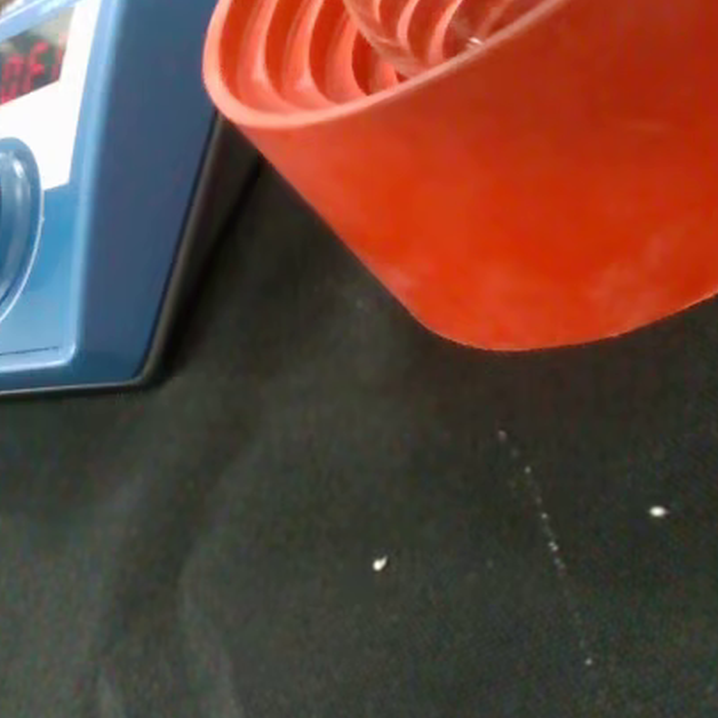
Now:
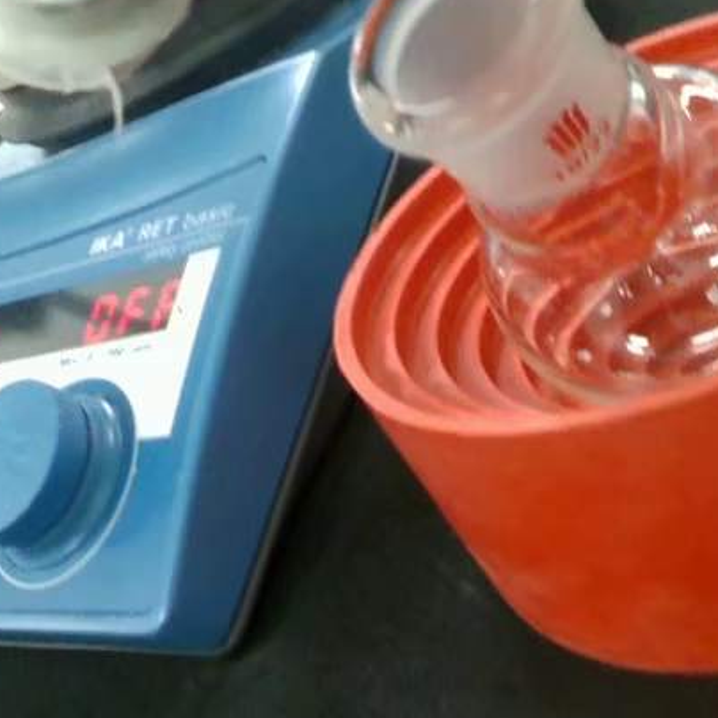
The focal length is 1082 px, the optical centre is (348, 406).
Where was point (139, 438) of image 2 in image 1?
[44, 188]
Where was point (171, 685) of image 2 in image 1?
[111, 417]
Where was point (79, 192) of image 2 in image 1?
out of view
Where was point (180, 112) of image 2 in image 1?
out of view
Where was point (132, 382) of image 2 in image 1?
[33, 136]
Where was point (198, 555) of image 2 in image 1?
[102, 291]
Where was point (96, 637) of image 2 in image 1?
[27, 374]
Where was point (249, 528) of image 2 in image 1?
[155, 265]
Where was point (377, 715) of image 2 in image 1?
[272, 420]
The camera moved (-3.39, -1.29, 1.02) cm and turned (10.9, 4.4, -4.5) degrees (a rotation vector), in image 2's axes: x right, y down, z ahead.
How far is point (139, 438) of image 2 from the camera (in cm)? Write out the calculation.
Same point in image 1: (44, 188)
Lens distortion: small
With the camera's turn undone = (44, 188) rotated by (-10.9, -4.4, 4.5) degrees = (-30, 368)
Shift in x = -30 - 139 = -169 px
Pixels from centre = -30 - 348 = -378 px
Depth = (focal length * move right - pixels from centre * move ahead) / shift = (1082 * (-3.39) - (-378) * 1.02) / (-169) = (-3667.98 - (-385.56)) / (-169) = -3282.42 / (-169) = 19.4 cm
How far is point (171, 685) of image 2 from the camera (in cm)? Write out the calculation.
Same point in image 1: (111, 417)
Lens distortion: small
With the camera's turn undone = (111, 417) rotated by (-10.9, -4.4, 4.5) degrees = (8, 605)
Shift in x = 8 - 171 = -163 px
Pixels from centre = 8 - 348 = -340 px
Depth = (focal length * move right - pixels from centre * move ahead) / shift = (1082 * (-3.39) - (-340) * 1.02) / (-163) = (-3667.98 - (-346.8)) / (-163) = -3321.18 / (-163) = 20.4 cm
